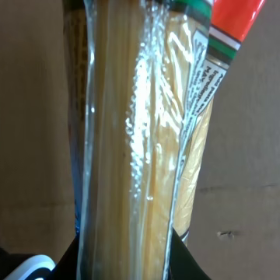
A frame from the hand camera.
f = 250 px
Give me the direct distance from the packet seen at (134, 132) to point (241, 87).
A: 38.3 centimeters
B: 17.8 centimeters

B

By what amount is point (33, 261) deeper than point (114, 127)?
A: 1.0 centimeters
B: 10.4 centimeters
C: 2.1 centimeters
D: 4.7 centimeters

B

Order point (247, 261) and the packet seen at (134, 132) by distance to the camera: which is closest?
A: point (247, 261)
B: the packet seen at (134, 132)

B

Depth of point (241, 87) from the viewer?
A: 49.1 centimeters
B: 32.0 centimeters
C: 13.6 centimeters
D: 20.9 centimeters

D

Checking: how far is point (35, 42) from point (33, 261)?
A: 66.9 centimeters
B: 17.8 centimeters
C: 27.7 centimeters
D: 43.1 centimeters

B

What's the camera's distance to point (35, 42)?
A: 22.1 centimeters
B: 15.5 centimeters

A

Estimate how far from the lens point (242, 136) is.
A: 21.5 centimeters
B: 11.3 centimeters

A

What is the depth value of point (224, 127)?
A: 4.8 centimeters
B: 10.2 centimeters
C: 21.6 centimeters

C

